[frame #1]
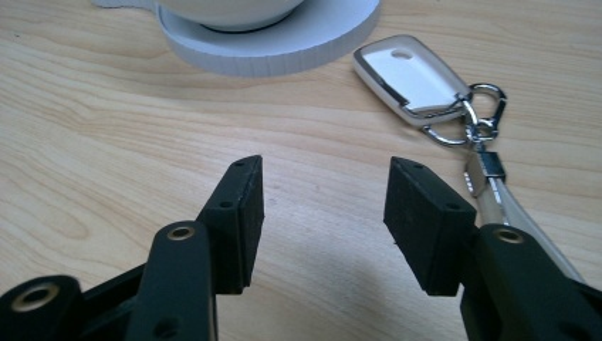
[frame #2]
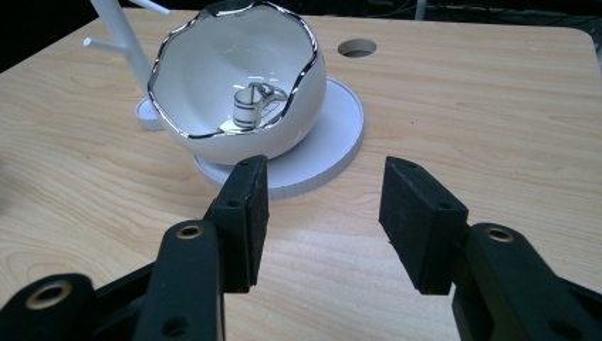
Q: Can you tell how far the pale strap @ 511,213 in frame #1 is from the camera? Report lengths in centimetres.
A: 12.0 cm
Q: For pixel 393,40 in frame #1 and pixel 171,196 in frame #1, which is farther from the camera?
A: Pixel 393,40 in frame #1
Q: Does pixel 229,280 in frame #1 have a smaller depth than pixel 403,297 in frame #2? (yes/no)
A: Yes
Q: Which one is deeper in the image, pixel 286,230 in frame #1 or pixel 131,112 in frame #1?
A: Pixel 131,112 in frame #1
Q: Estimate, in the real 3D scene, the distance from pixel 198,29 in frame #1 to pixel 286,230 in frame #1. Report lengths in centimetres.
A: 15.7 cm
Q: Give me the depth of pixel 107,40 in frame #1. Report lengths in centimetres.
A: 23.5 cm
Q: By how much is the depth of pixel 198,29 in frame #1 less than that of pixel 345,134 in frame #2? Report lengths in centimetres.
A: 6.3 cm
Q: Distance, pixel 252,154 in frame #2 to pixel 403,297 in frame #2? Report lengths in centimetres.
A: 13.8 cm
